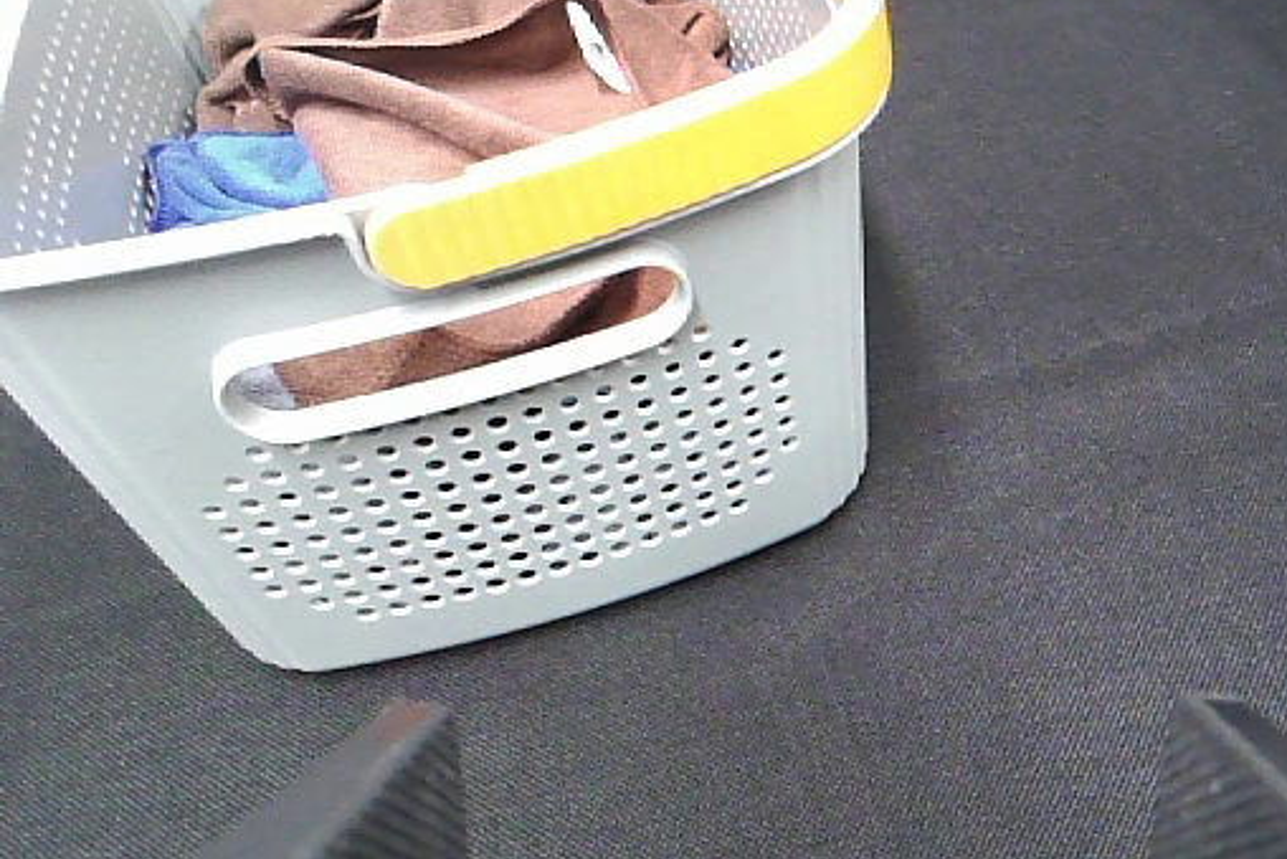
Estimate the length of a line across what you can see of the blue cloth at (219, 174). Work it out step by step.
Real size: about 6.5 cm
Opposite edges: (145, 189), (309, 157)
Size in pixels = sqrt((309 - 145)^2 + (189 - 157)^2) = 167 px
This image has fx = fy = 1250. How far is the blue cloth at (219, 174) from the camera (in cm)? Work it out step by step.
Distance from the camera = focal length * real size / size in pixels = 1250 * 6.5 / 167 = 48.7 cm
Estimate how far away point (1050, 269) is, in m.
0.522
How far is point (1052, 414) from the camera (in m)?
0.470
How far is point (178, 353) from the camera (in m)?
0.306
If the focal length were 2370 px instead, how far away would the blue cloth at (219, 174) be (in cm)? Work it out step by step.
Distance from the camera = focal length * real size / size in pixels = 2370 * 6.5 / 167 = 92.2 cm
